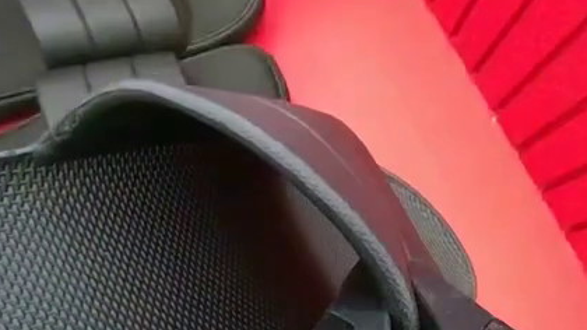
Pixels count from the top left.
Range to pixel <41, 77> in centimeters?

26.2 centimetres, roughly.

camera to pixel <71, 326> distance pls
Measure in centimeters.

12.8 centimetres.

Which one is more in the foreground, pixel <95, 327> or pixel <554, 225>?

Pixel <95, 327> is closer to the camera.

